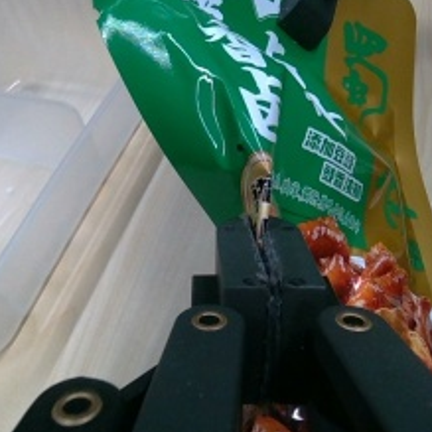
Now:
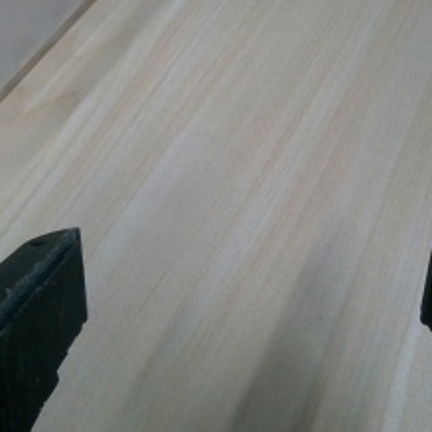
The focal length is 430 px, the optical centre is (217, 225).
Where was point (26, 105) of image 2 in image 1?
[39, 328]
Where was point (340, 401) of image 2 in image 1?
out of view
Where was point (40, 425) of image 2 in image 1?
out of view
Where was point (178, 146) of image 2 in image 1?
[155, 341]
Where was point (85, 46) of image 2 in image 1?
[76, 266]
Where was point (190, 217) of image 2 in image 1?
hidden
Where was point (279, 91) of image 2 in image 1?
hidden
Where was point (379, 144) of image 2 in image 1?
hidden
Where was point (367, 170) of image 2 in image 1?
hidden
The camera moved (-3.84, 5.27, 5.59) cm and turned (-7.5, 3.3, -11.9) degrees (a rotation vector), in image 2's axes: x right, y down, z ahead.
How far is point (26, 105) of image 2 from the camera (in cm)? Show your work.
Match in image 1: (39, 328)
Lens distortion: small
Without the rotation = (39, 328) rotated by (7.5, -3.3, 11.9) degrees = (1, 231)
Parallax in y = 231 - 105 = 126 px
Pixels from centre = 231 - 225 = 6 px
Depth = (focal length * move down - pixels from centre * move ahead) / parallax = (430 * 5.27 - 6 * 5.59) / 126 = (2266.1 - 33.54) / 126 = 2232.56 / 126 = 17.7 cm
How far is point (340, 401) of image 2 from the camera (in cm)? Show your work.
Match in image 1: out of view, so can't triangulate
Depth ≈ 13.0 cm
